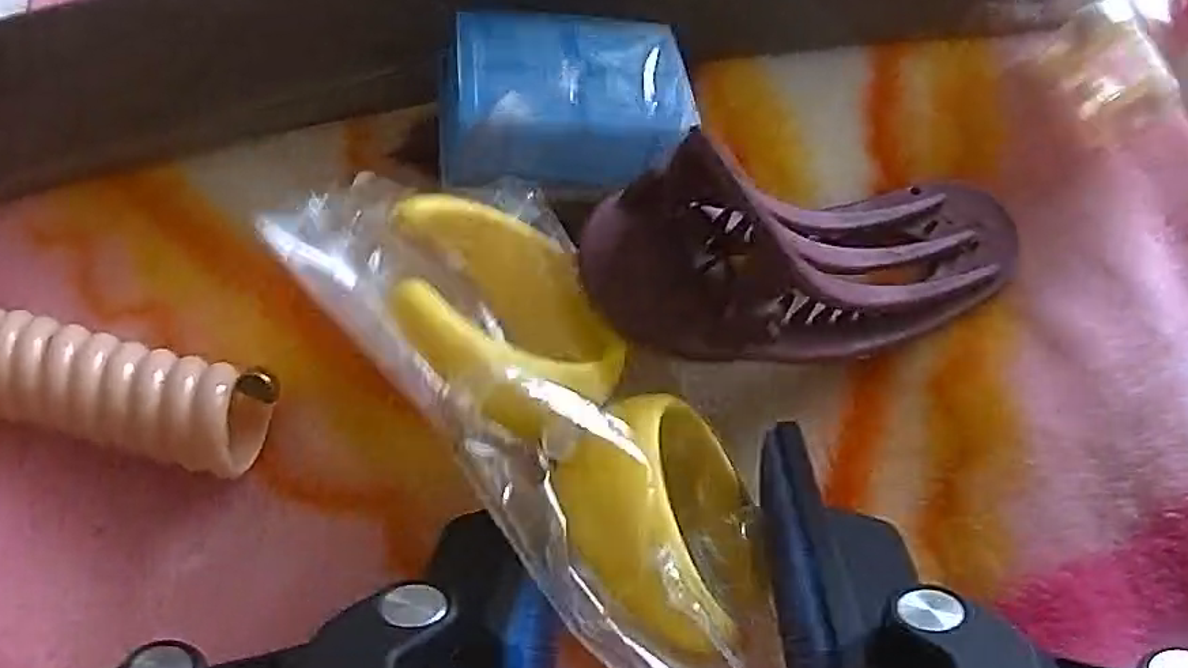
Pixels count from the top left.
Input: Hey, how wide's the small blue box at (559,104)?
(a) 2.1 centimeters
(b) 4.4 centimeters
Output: b
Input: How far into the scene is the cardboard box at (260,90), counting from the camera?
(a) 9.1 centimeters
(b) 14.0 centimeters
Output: b
